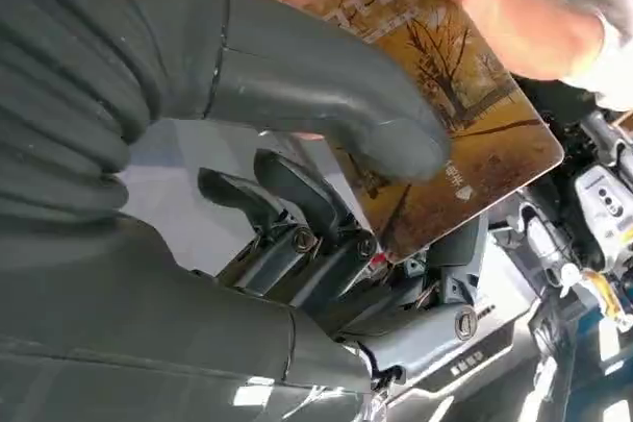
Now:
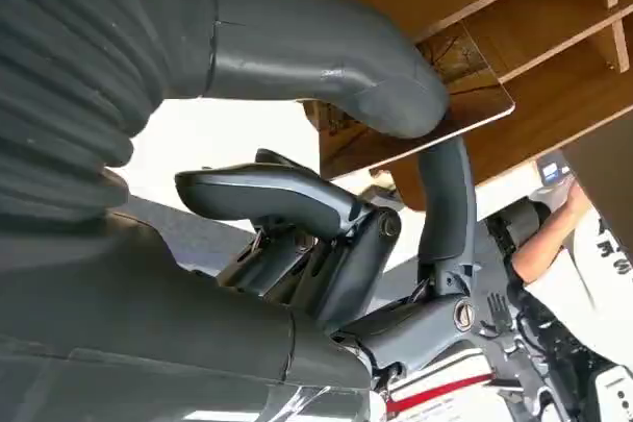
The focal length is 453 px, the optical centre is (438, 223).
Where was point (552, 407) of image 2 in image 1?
[536, 220]
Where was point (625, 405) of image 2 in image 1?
[608, 202]
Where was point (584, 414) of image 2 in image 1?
[569, 220]
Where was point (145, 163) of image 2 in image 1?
out of view
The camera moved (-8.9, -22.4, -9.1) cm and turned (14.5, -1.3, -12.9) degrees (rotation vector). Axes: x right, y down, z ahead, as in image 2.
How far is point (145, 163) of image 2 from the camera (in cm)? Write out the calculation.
In image 1: out of view, so can't triangulate
Depth by eye ≈ 28.7 cm
